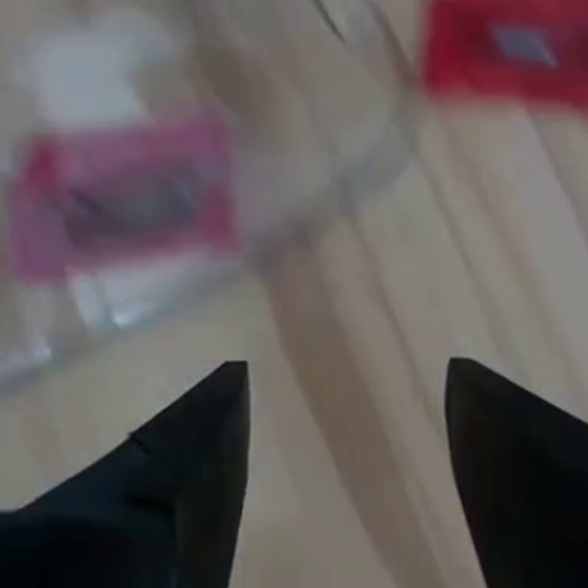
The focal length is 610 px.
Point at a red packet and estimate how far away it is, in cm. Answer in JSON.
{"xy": [121, 187], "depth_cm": 28.5}
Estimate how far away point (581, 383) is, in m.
0.265
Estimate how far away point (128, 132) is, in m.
0.288
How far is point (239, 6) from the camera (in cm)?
29.2
